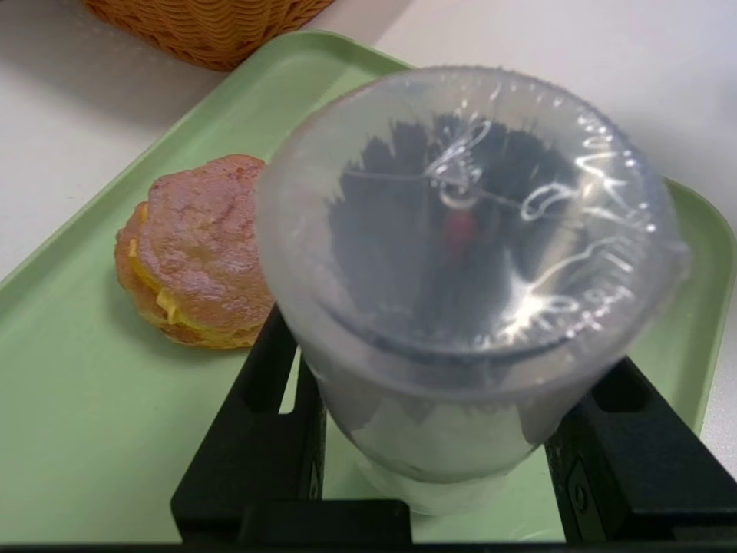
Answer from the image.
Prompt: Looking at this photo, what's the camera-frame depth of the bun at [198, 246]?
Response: 6.4in

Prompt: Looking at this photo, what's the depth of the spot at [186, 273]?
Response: 6.5in

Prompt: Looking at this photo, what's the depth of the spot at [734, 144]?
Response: 11.0in

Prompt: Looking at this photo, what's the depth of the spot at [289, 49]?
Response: 11.3in

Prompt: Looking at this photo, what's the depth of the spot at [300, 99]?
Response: 10.9in

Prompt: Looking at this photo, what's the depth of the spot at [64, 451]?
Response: 7.2in

